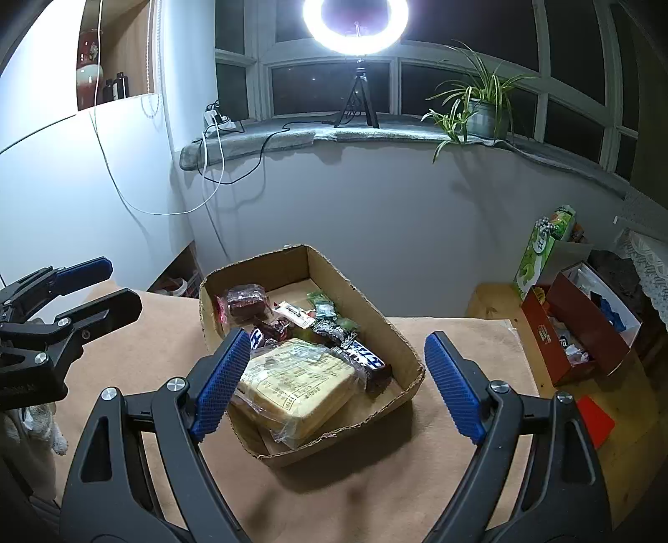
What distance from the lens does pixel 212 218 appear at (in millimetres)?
750

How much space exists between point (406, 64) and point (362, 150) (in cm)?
89.2

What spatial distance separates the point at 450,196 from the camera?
613mm

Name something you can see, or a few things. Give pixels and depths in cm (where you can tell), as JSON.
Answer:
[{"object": "plant", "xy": [479, 104], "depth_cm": 43.8}, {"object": "ring light", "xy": [355, 21]}, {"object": "green carton", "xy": [538, 250], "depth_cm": 58.5}, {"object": "open cardboard box", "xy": [400, 346], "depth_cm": 23.6}, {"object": "red box", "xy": [585, 317]}, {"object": "tan table", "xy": [451, 334]}]

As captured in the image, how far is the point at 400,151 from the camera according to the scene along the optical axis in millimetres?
570

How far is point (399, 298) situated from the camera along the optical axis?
0.82 m

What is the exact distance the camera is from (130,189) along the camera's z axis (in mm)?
491

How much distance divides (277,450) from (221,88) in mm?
1285

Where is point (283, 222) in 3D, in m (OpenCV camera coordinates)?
(-0.152, -0.119, 0.726)

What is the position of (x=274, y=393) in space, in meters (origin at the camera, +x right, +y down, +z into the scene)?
(-0.046, 0.096, 0.169)

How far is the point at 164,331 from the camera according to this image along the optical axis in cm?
31.5

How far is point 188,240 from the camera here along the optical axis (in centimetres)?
78.0

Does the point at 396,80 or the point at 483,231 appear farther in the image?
the point at 396,80

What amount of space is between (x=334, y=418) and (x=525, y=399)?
0.666ft

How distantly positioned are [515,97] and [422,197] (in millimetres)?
1122

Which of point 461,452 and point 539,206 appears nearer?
point 461,452

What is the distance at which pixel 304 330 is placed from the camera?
29.0cm

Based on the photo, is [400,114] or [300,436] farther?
[400,114]
